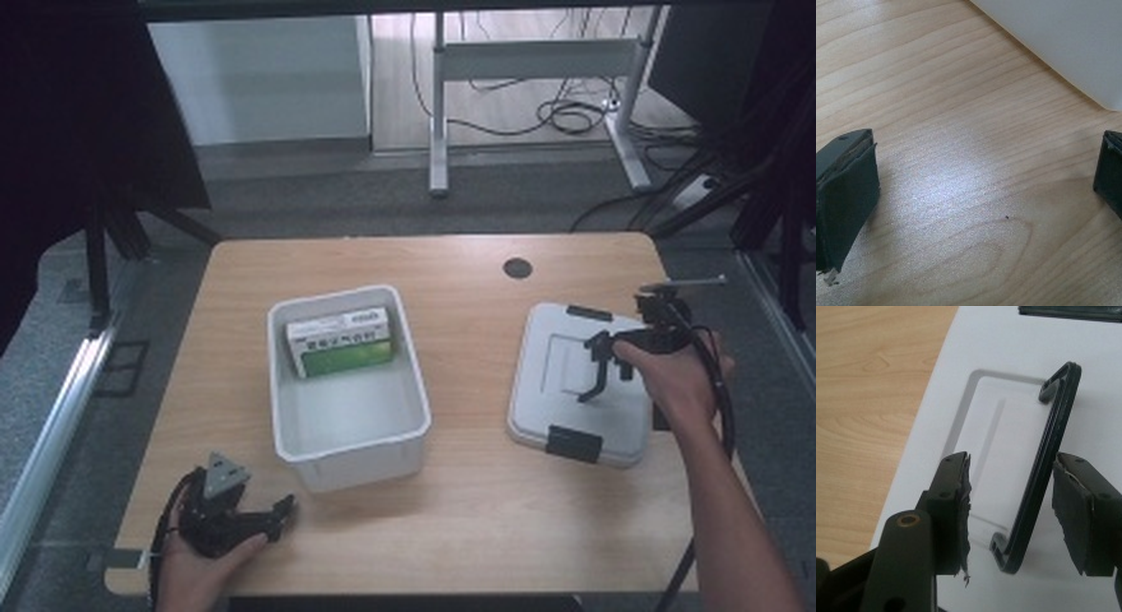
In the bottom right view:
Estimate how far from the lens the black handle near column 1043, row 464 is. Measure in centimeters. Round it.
11 cm
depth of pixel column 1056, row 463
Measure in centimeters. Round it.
10 cm
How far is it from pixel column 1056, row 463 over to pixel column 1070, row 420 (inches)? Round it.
3 in
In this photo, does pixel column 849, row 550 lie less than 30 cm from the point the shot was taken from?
yes
